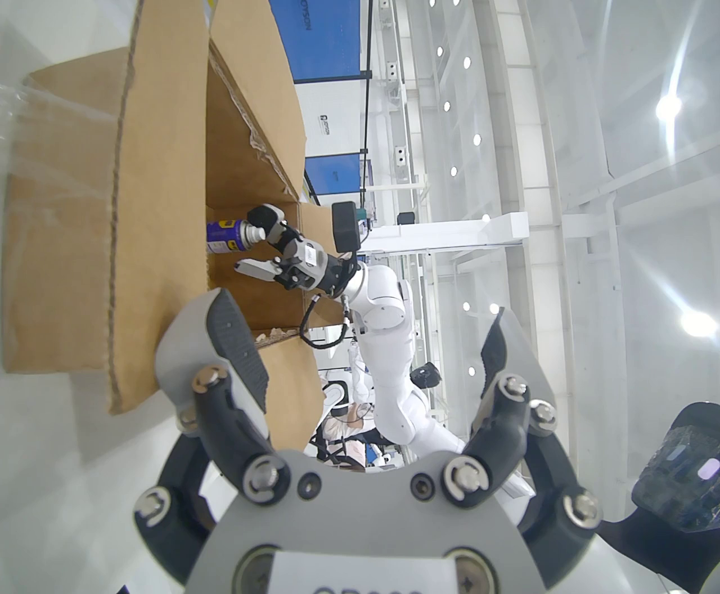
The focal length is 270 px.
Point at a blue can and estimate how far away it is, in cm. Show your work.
Location: (224, 237)
Opposite edges: (234, 220), (236, 251)
Apparent span = sqrt((236 - 234)**2 + (251 - 220)**2) = 31 px
Actual span ~ 4.4 cm
Distance from the camera = focal length * actual span / apparent span = 270 * 4.4 / 31 = 38.3 cm
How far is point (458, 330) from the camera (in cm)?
648.8
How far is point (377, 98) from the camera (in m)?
5.743
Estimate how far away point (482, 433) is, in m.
0.069
